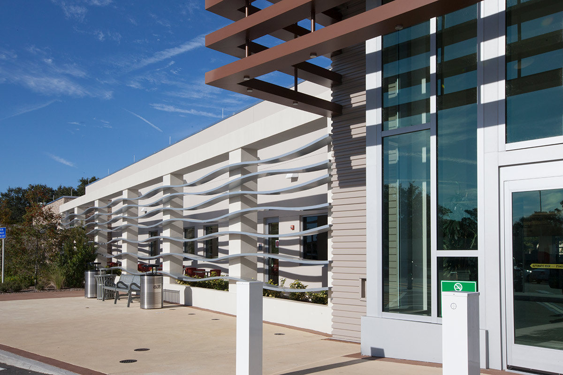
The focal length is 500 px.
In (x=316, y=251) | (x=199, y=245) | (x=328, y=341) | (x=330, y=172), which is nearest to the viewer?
(x=328, y=341)

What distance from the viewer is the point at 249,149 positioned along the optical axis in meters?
14.2

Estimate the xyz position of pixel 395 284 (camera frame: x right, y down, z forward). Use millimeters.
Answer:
(1821, 1550, 7934)

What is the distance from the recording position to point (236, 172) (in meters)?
14.2

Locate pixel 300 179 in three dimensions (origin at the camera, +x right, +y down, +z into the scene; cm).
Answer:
(55, -24, 1477)

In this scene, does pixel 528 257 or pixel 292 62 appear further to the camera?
pixel 292 62

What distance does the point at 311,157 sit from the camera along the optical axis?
1448 cm

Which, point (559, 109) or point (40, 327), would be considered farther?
point (40, 327)

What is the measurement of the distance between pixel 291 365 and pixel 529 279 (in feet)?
11.5

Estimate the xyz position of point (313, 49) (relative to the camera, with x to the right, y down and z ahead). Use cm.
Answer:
(48, -205, 735)

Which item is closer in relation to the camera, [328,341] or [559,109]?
[559,109]

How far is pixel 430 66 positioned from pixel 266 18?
266cm

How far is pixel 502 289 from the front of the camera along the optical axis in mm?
6688

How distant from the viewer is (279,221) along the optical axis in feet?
51.3

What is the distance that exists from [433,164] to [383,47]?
2353 millimetres

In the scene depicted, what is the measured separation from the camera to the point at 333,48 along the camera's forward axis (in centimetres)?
741

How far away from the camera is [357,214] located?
9227 millimetres

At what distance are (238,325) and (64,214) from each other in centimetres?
2954

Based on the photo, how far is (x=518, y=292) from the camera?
6.56 meters

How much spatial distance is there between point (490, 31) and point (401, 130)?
1.93 m

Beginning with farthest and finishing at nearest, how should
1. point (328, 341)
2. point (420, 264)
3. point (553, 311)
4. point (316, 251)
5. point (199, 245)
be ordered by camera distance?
point (199, 245) > point (316, 251) > point (328, 341) > point (420, 264) > point (553, 311)

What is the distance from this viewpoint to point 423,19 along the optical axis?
652 centimetres

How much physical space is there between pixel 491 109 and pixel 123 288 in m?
13.7
